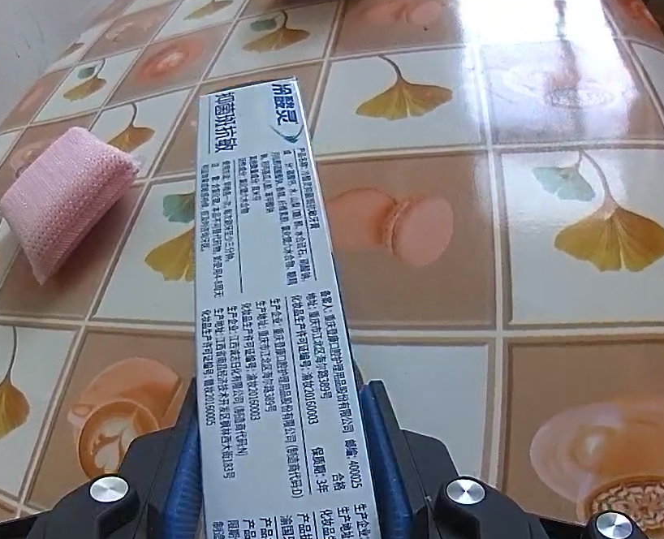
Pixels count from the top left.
Is the point at x=250, y=239 nearer the camera than the point at x=560, y=308, or is it the reverse? Answer: the point at x=250, y=239
Which is the far one, the point at x=35, y=352 or the point at x=621, y=364? Answer: the point at x=35, y=352
Where along the depth axis is the point at x=144, y=269, counting from the camera (inches)? Answer: ~10.2 inches
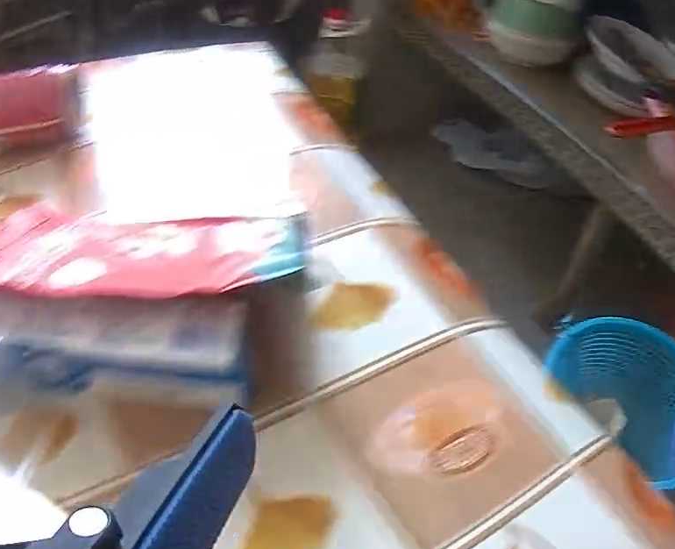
Is the point at x=637, y=258 nearer the camera than the point at x=419, y=530, or is it the reverse? Answer: the point at x=419, y=530
Which is the far one, the point at x=559, y=203 or the point at x=159, y=201? Answer: the point at x=559, y=203
Where along the depth axis is the point at x=381, y=15, counting from the camera (inches)? Answer: ~40.0 inches
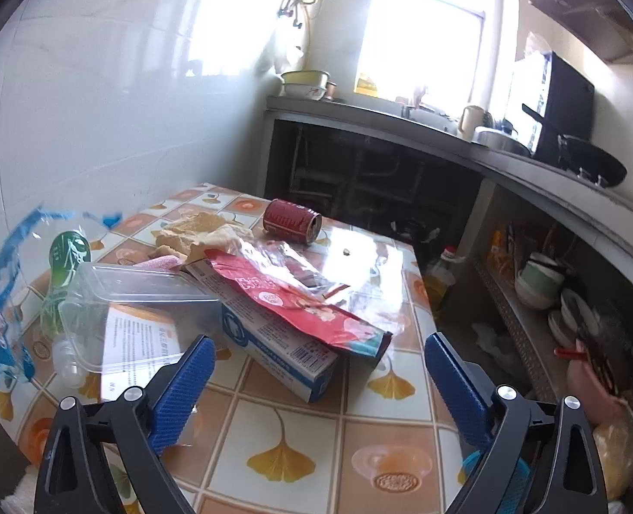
Is the point at x=310, y=130 nearer the camera than the point at x=110, y=353, or is it the reverse? Answer: the point at x=110, y=353
Which is the far one, the point at x=467, y=189 or the point at x=260, y=282? Answer: the point at x=467, y=189
Where along the depth axis is the point at x=502, y=84, counting from the camera (inches)? Answer: ~42.8 inches
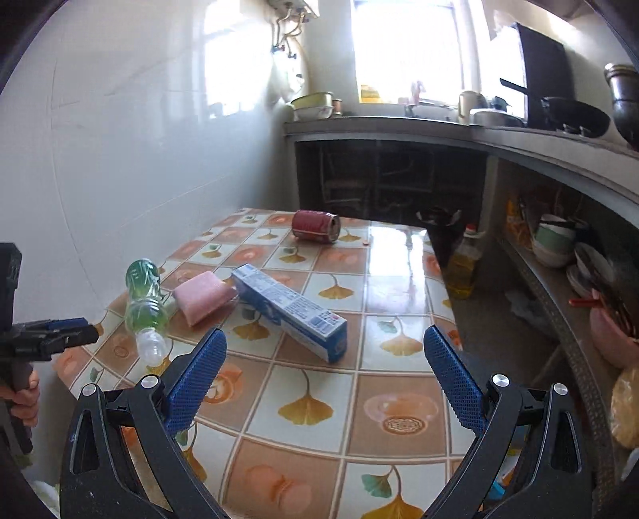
Is the point at x=310, y=311 nearer the camera than the point at x=346, y=263, or is it the reverse? Answer: the point at x=310, y=311
Which is the far one, the point at x=309, y=268 or the point at x=498, y=414? Answer: the point at x=309, y=268
Where along the depth axis is the point at x=332, y=118, counting from the camera (inches)? Answer: ~40.4 inches
